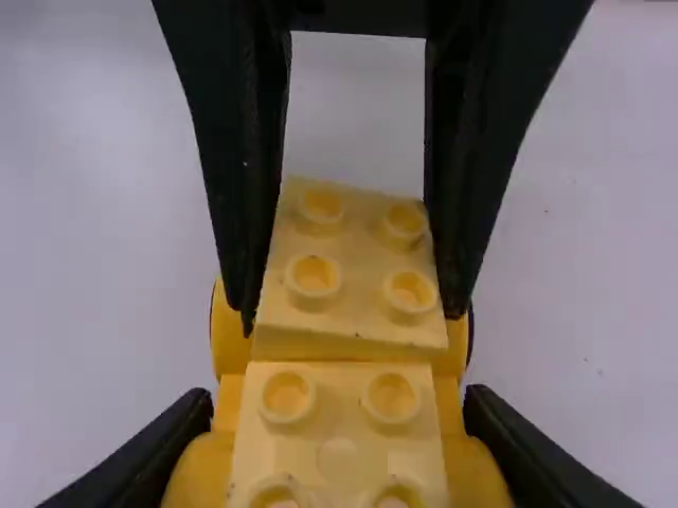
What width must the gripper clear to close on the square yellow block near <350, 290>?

3.1 cm, roughly.

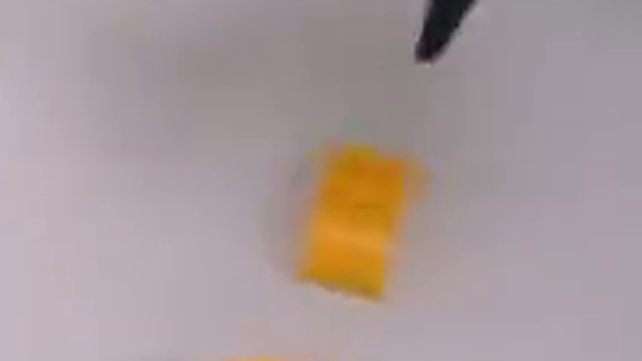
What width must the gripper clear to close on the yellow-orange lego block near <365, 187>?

3.1 cm, roughly.

